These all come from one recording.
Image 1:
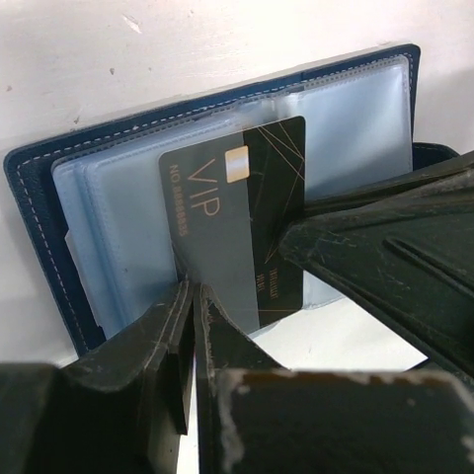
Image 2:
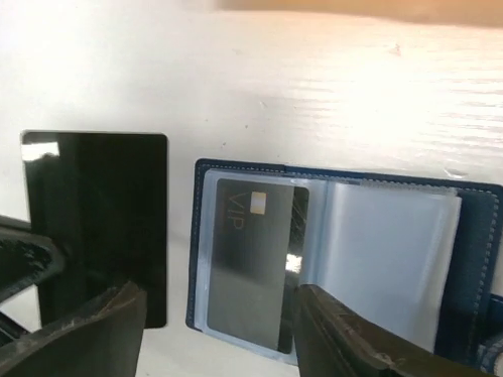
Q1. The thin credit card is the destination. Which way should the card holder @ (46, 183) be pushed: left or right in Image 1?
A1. right

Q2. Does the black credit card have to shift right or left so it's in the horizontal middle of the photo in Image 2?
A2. right

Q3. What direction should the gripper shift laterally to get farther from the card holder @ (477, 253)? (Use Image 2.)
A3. left

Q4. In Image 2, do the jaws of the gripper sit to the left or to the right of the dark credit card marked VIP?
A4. left

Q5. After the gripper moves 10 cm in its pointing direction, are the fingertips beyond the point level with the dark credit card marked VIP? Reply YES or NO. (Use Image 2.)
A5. YES

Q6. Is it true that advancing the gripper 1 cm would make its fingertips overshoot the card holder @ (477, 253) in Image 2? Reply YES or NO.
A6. NO

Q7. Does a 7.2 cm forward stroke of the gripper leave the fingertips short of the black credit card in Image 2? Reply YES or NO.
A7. NO

